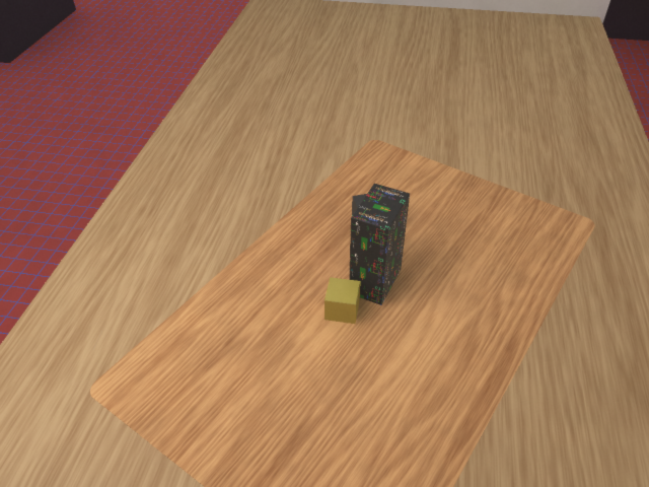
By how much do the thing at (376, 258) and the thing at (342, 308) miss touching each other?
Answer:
0.2 in
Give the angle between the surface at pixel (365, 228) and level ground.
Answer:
90°
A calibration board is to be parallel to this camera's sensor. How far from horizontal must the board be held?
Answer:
46°
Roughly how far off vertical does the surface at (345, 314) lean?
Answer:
0°
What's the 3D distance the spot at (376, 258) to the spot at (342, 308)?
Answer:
3.1 in
